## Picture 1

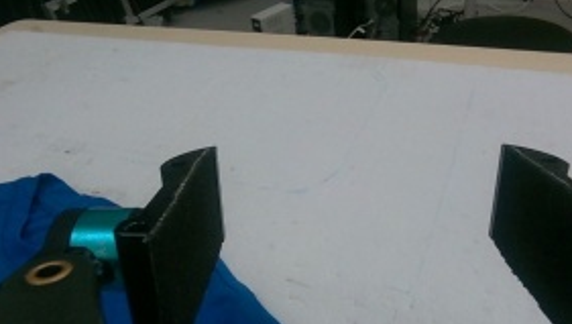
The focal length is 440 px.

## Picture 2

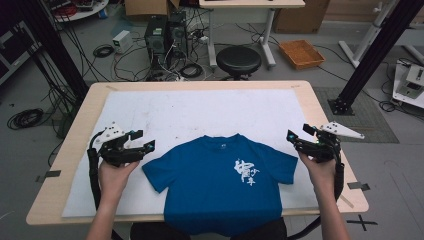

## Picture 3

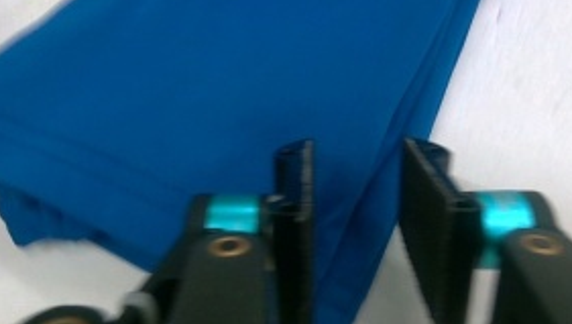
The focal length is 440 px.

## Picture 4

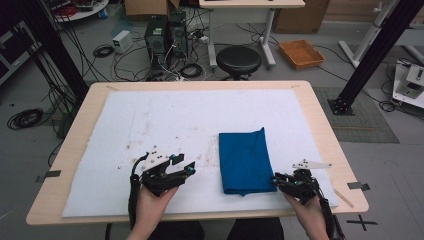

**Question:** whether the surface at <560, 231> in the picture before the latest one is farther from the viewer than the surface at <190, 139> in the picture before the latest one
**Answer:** No.

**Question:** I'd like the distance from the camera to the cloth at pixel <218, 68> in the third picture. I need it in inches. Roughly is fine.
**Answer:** 6 in.

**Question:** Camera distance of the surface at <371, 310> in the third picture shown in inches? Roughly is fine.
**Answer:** 4 in.

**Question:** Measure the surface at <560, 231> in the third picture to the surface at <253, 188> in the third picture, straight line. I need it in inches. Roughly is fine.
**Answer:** 3 in.

